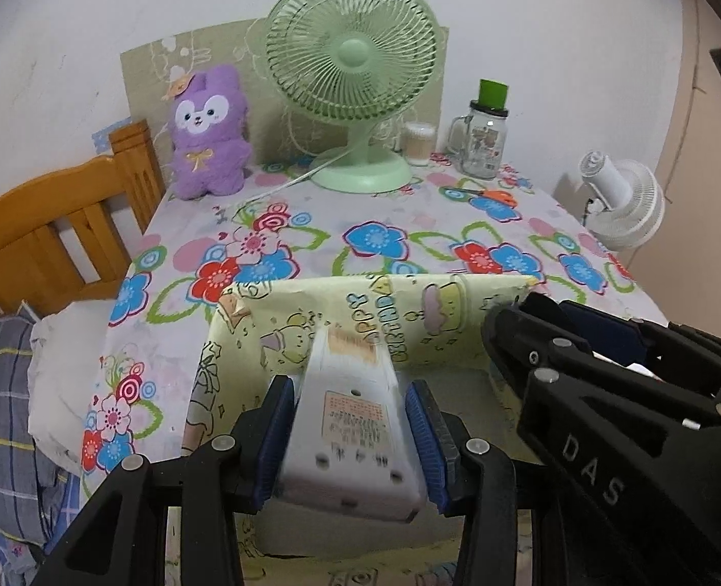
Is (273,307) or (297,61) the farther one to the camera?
(297,61)

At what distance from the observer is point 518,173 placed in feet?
1.883

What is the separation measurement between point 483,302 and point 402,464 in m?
0.125

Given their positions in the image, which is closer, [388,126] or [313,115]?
[313,115]

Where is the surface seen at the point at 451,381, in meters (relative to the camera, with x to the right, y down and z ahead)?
(0.069, 0.066, 0.222)

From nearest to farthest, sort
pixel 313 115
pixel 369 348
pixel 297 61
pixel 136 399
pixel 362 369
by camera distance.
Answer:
1. pixel 362 369
2. pixel 369 348
3. pixel 136 399
4. pixel 297 61
5. pixel 313 115

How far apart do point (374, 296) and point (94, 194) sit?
590 mm

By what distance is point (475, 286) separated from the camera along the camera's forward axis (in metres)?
0.178

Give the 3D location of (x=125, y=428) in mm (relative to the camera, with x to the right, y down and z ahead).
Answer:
(-189, 108, 183)

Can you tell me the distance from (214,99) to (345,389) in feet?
1.544

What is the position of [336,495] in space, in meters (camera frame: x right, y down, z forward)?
(-0.006, 0.057, 0.075)

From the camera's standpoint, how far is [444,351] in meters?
0.211

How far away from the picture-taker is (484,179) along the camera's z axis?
1.710ft

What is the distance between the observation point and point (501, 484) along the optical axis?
0.059 meters

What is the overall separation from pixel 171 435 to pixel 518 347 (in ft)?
0.772

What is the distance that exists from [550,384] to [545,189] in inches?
36.07

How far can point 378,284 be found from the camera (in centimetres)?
17.2

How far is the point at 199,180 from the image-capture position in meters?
0.416

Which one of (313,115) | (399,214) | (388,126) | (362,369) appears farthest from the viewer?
(388,126)

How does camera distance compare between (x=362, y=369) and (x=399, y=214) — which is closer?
(x=362, y=369)

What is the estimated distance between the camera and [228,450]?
0.070m

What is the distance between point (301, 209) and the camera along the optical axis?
41.2 cm

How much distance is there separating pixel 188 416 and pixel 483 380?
0.204m
